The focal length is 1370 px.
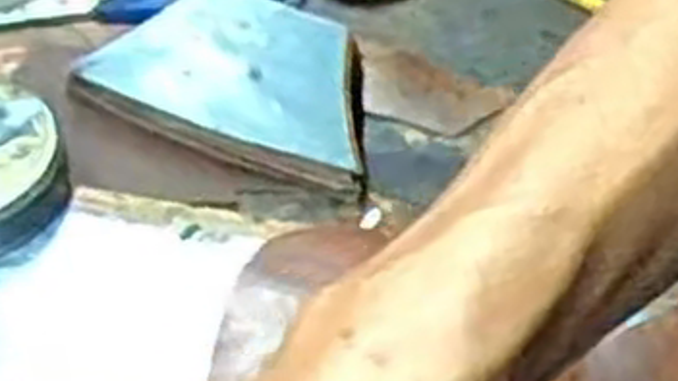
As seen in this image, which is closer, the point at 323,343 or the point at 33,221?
the point at 323,343

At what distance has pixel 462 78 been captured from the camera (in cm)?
59.8

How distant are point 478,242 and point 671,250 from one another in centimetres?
5.2

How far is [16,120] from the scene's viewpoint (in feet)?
1.66

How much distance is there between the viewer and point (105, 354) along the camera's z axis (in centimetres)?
46.6

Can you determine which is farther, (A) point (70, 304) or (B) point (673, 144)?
(A) point (70, 304)

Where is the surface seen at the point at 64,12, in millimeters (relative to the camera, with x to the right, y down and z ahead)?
(-126, -82, 626)

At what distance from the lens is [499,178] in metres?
0.31

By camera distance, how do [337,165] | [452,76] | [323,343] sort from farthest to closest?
[452,76] → [337,165] → [323,343]

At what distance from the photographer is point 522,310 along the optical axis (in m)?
0.29

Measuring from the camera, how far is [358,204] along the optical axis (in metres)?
0.54

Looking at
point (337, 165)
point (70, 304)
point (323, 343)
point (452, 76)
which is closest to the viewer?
point (323, 343)

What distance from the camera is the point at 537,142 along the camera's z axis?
1.038 feet

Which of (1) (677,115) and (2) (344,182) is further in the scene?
(2) (344,182)

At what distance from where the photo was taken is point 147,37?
570mm

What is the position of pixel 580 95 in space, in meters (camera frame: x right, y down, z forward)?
(0.057, -0.022, 0.321)

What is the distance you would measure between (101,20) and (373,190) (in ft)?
0.54

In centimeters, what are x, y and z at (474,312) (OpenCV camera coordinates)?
(2.9, 2.6, 29.3)

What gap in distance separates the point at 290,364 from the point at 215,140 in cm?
24.9

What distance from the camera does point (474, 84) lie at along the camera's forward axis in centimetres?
59.4

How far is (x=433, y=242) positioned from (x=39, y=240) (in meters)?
0.23

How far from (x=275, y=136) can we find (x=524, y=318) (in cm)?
26.0
